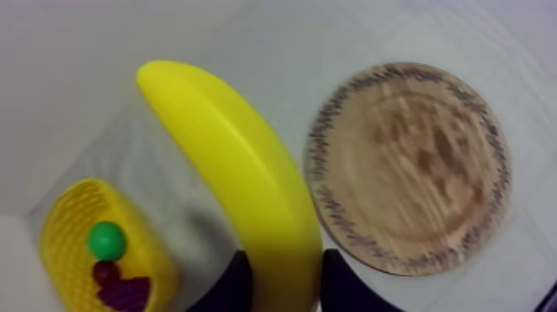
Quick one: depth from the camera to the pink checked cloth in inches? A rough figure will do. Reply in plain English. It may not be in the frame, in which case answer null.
null
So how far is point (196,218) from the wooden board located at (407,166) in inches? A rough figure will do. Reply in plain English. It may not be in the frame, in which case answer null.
Estimated: 13 inches.
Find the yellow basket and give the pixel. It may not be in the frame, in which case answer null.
(61,224)
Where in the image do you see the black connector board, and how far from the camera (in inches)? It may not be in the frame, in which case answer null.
null
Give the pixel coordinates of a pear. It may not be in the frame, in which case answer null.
null
